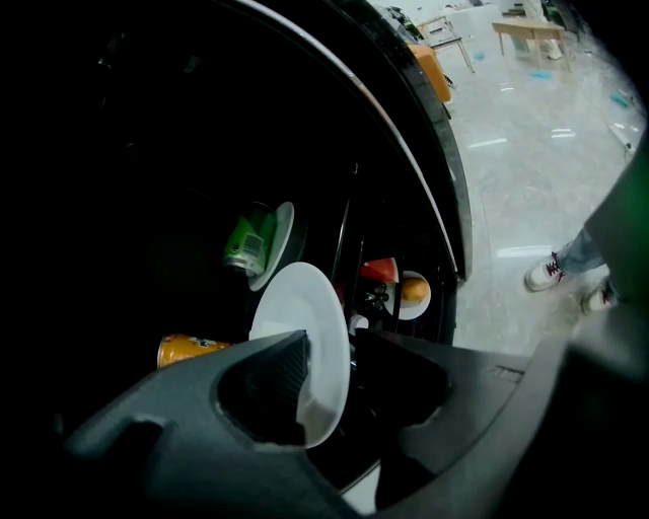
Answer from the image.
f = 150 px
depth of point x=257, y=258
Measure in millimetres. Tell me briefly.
194 millimeters or so.
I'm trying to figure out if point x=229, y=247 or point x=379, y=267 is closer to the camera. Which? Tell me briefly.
Point x=229, y=247, I think.
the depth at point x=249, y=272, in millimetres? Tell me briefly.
I'd estimate 198 millimeters.
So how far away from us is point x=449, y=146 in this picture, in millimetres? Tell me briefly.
Estimated at 126 millimeters.
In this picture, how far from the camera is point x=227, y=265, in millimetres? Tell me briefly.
Point x=227, y=265 sits about 180 millimeters away.
